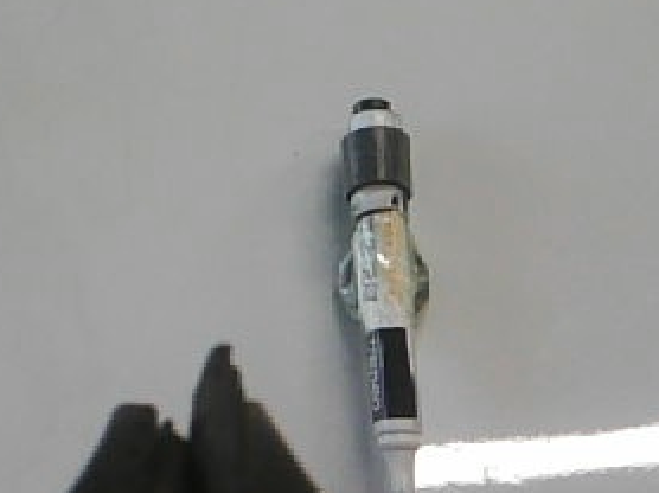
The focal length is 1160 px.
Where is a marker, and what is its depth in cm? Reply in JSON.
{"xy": [385, 273], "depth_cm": 36.6}
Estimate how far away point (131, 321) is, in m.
0.40
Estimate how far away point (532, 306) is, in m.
0.38
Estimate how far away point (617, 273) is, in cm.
38.5
